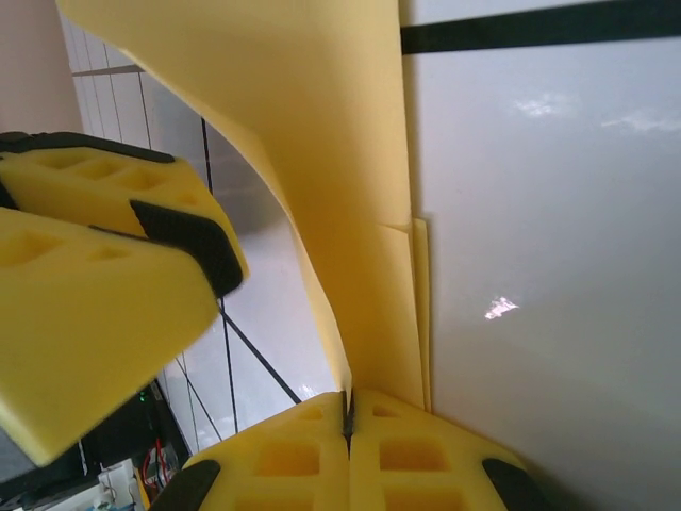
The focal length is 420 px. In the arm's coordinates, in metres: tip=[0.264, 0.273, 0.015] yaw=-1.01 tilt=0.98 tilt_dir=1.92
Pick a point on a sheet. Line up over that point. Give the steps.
Sheet: pixel (310, 139)
Where the gripper would land: (374, 404)
Error right in the picture ≈ -0.010 m
Error up in the picture ≈ 0.058 m
Picture right, in the arm's axes = (cos(yaw), sin(yaw)) = (cos(-1.01), sin(-1.01)) = (0.532, -0.847)
Picture up, in the arm's axes = (-sin(yaw), cos(yaw)) = (0.847, 0.532)
Move = error right × picture right + error up × picture up = -0.010 × (0.532, -0.847) + 0.058 × (0.847, 0.532) = (0.044, 0.039) m
New position = tip + move = (0.264, 0.273) + (0.044, 0.039) = (0.308, 0.312) m
Length of the move = √(0.044² + 0.039²) = 0.059 m
Lined up before the move (within 0.02 m)? 0.059 ≥ 0.02, so no
